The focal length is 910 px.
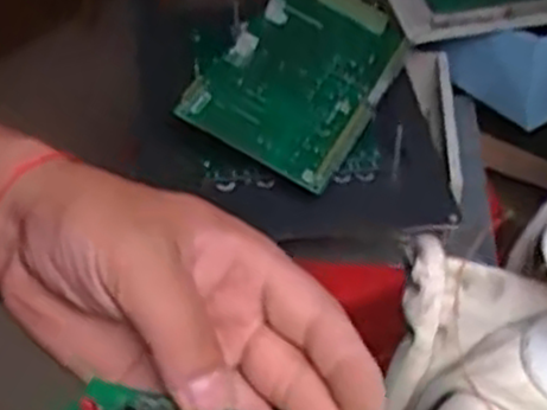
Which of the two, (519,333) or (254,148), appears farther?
(254,148)

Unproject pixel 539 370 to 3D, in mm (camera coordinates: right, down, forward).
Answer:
(113, 70, 384)

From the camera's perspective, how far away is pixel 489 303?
415 mm

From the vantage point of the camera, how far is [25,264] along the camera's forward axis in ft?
1.115

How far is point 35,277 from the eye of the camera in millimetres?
339

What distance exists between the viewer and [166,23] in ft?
5.121

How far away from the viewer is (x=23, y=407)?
1085 millimetres

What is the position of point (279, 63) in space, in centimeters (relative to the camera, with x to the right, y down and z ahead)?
(0.5, -10.7, 68.3)

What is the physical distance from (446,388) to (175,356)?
0.142m

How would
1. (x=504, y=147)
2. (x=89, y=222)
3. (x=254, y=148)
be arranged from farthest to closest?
1. (x=504, y=147)
2. (x=254, y=148)
3. (x=89, y=222)

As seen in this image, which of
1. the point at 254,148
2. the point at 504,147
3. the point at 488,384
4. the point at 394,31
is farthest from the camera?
the point at 504,147

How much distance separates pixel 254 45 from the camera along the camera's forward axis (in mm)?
681

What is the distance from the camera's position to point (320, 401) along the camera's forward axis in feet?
1.034

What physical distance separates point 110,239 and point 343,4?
1.569 feet

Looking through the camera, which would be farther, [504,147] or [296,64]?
[504,147]

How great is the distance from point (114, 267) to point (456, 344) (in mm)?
182

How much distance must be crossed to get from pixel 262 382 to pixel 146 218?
0.073m

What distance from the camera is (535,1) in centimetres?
76.4

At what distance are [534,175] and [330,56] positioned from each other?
0.287 metres

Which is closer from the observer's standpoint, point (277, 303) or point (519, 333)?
point (277, 303)

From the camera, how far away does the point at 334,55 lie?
69.9 centimetres

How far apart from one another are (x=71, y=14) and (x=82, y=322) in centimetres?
133.1

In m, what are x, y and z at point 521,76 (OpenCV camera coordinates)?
(0.211, -0.110, 0.766)
